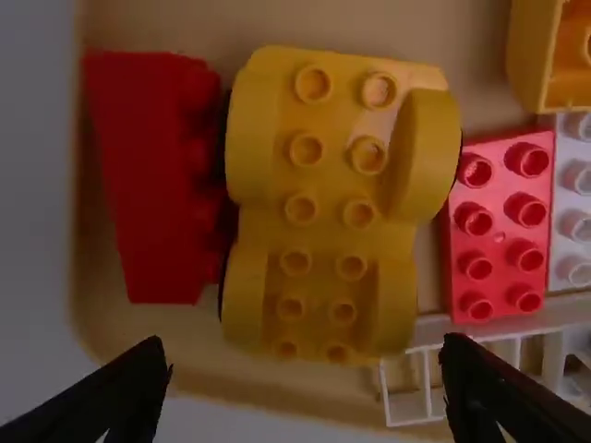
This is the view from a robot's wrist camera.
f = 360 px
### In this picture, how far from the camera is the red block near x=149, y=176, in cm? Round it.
9

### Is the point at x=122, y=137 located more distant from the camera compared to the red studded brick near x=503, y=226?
No

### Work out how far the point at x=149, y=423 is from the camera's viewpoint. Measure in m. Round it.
0.08

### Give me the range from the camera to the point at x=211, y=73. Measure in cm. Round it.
9

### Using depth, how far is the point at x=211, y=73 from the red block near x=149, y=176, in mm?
32

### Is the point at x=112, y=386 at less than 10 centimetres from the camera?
Yes

